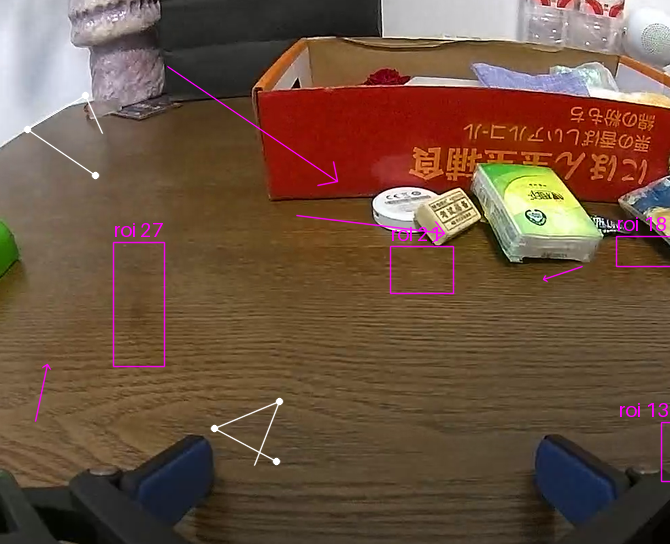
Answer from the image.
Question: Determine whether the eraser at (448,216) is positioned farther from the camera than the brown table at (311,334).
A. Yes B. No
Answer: A.

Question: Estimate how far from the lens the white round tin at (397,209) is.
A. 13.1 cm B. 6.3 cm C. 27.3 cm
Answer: C.

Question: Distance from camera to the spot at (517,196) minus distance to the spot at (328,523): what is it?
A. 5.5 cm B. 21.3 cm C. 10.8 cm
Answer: C.

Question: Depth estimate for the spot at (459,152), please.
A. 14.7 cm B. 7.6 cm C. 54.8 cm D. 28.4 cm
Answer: D.

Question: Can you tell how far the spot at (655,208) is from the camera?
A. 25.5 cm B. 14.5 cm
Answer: A.

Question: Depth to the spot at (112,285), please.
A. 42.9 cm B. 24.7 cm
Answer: B.

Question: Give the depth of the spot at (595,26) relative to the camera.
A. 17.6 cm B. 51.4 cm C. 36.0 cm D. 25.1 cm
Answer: B.

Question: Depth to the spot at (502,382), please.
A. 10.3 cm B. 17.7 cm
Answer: B.

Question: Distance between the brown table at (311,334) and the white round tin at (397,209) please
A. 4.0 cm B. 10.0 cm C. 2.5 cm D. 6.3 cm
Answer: B.

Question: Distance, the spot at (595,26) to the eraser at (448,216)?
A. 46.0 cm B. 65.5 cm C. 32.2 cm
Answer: A.

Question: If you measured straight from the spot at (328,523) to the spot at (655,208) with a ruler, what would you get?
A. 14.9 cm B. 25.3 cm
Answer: B.

